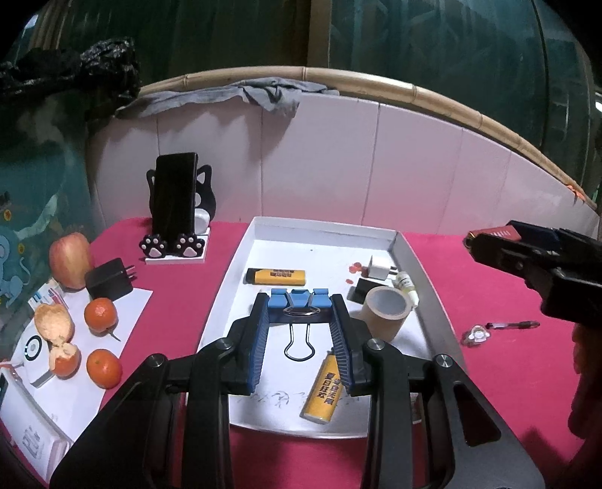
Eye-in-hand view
- distance the spot at pixel (146,193) and the spot at pixel (460,305)
Measure in centimeters. Answer in JSON.
- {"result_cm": 58.6}
- distance the spot at pixel (197,426) and the spot at pixel (275,299)
Measure in centimeters. Answer in JSON.
- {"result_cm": 7.9}
- distance the spot at pixel (278,277) and the spot at pixel (247,124)
Measure in centimeters. Answer in JSON.
- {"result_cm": 24.9}
- Estimate depth: the spot at pixel (247,124). Measure in centimeters. Answer in JSON.
- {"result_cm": 33.6}
- The spot at pixel (146,193) — depth? Measure in centimeters. Answer in JSON.
- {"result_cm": 38.1}
- Can you tell how far the spot at pixel (278,277) is from the camera? Measure in centimeters. Answer in JSON.
- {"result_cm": 29.2}
